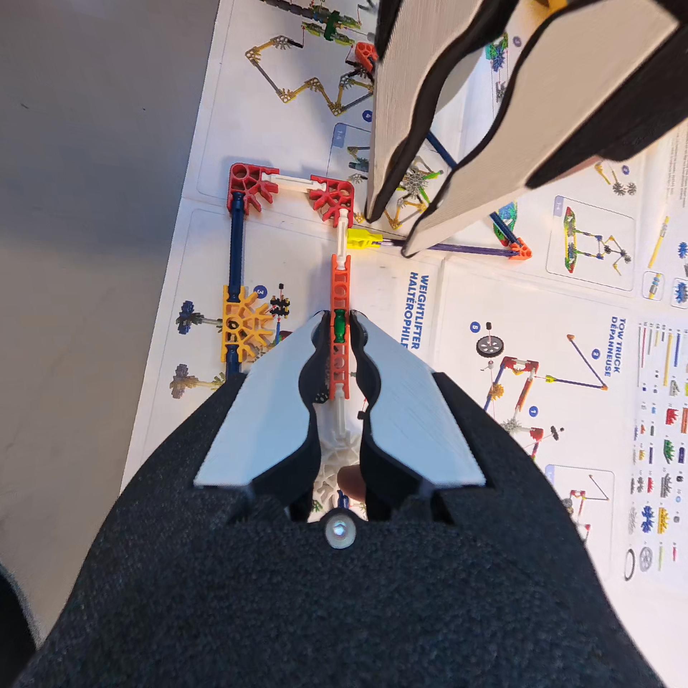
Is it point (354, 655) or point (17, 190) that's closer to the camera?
point (354, 655)
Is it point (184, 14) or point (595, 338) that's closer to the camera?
point (184, 14)
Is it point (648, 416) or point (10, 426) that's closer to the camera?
point (10, 426)
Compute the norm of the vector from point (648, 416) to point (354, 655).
25.8 cm
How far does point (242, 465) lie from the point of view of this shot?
6.7 cm
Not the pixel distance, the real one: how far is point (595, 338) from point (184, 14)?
29.9 cm
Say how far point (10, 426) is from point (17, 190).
10.4 cm
